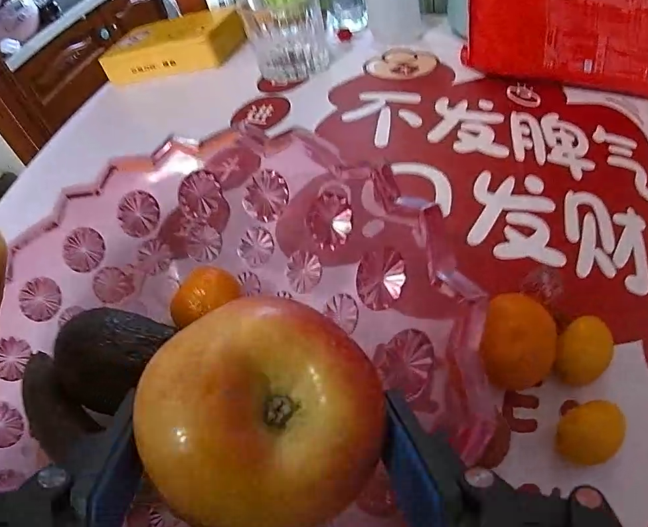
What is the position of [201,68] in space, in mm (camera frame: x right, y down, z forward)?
(-142, -242, 443)

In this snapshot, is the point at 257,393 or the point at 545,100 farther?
the point at 545,100

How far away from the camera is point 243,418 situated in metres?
0.081

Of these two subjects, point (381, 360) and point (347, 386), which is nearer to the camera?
point (347, 386)

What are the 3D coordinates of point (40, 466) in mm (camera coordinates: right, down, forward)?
(-150, 109, 158)

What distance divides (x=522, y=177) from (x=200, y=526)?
290 mm

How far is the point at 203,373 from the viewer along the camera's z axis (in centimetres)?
8.4

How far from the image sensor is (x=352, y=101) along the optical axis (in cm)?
35.1

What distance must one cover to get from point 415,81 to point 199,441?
0.373 metres

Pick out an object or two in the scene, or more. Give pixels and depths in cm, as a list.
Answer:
- small orange (204,294): 19.8 cm
- printed table cover (496,230): 24.6 cm
- red-yellow apple (260,417): 8.4 cm
- dark avocado (111,357): 16.8 cm

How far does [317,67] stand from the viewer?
1.275 feet

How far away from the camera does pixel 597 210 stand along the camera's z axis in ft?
0.801

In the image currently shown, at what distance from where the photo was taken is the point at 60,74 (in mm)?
1054

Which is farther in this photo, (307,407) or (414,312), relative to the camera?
(414,312)

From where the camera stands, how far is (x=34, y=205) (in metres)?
0.352

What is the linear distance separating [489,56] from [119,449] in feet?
1.344

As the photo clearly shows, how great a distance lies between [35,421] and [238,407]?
15.9 centimetres

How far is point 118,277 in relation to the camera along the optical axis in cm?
23.7
